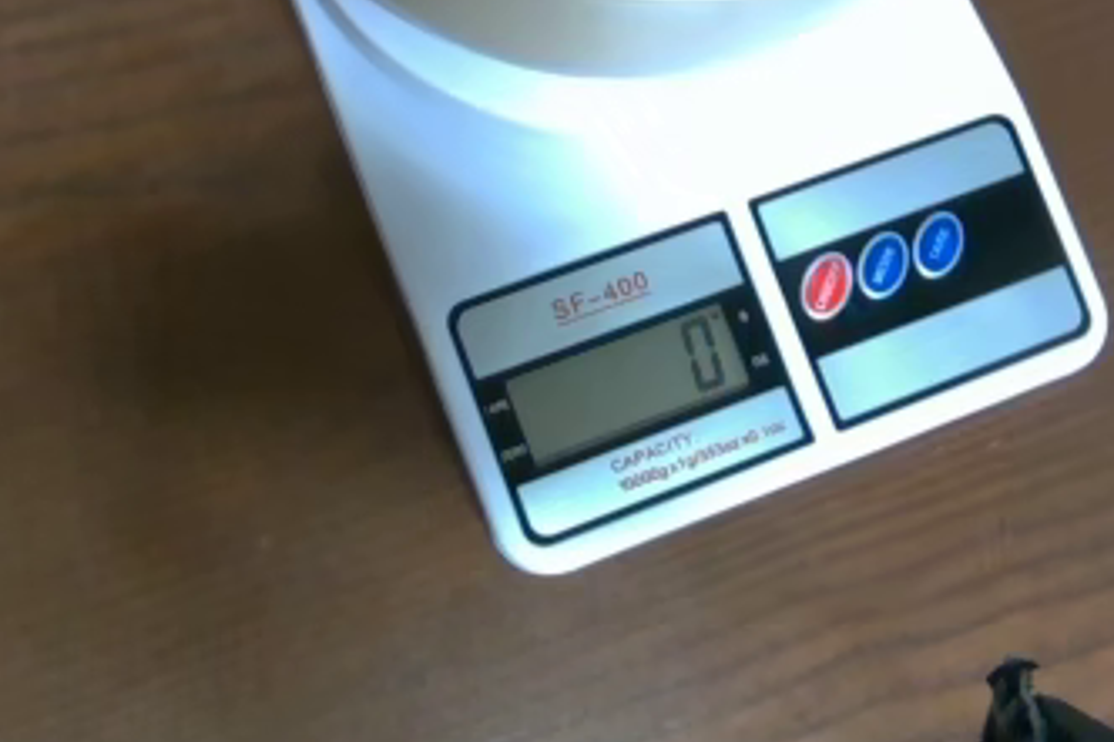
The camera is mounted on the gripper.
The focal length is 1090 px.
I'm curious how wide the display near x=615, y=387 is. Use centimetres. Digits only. 1.9
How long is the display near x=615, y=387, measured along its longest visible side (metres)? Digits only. 0.051
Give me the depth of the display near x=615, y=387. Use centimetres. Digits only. 23.9
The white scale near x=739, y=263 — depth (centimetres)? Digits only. 24.5
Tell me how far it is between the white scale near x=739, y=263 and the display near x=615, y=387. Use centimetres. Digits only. 4.0
